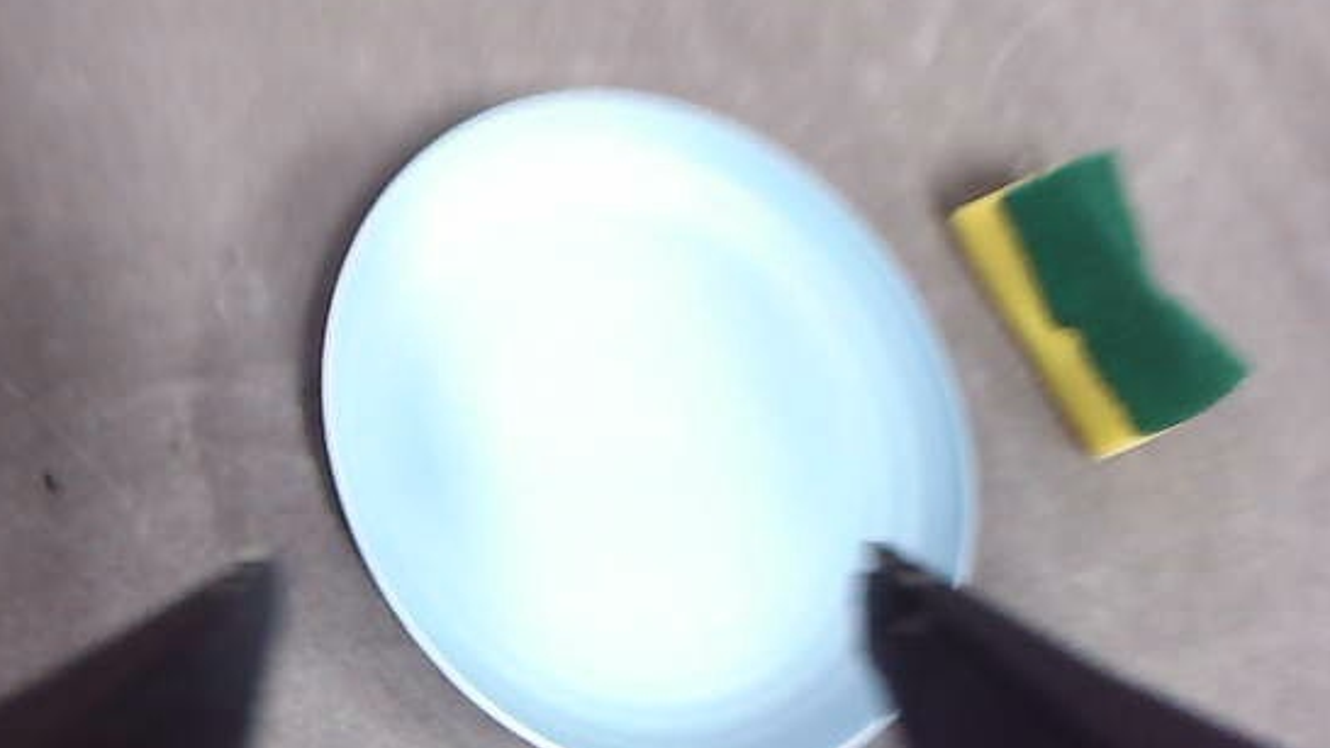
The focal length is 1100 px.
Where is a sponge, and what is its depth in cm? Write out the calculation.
Pixel: (1107, 298)
Edges: (1024, 180), (1176, 424)
Size in the image = √((1176 - 1024)² + (424 - 180)²) = 287 px
True size ≈ 10.2 cm
Depth = focal length · true size / size in the image = 1100 · 10.2 / 287 = 39.1 cm
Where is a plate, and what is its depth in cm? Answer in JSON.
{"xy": [639, 432], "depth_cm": 32.8}
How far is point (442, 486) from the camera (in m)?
0.298
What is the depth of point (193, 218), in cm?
30.3
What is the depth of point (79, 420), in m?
0.271
